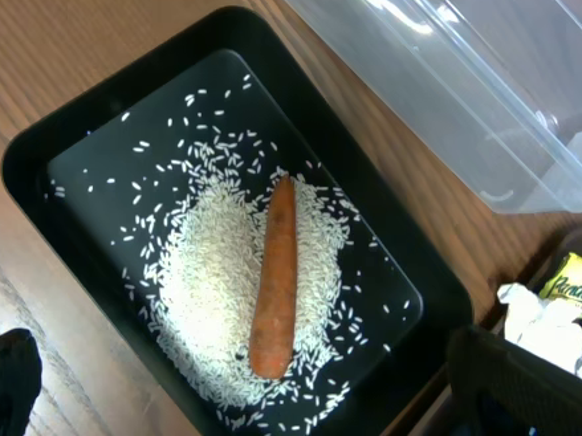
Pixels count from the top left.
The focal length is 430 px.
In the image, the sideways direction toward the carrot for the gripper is right.
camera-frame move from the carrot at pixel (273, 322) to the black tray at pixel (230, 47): 1.1 inches to the left, 7.2 inches up and 1.6 inches forward
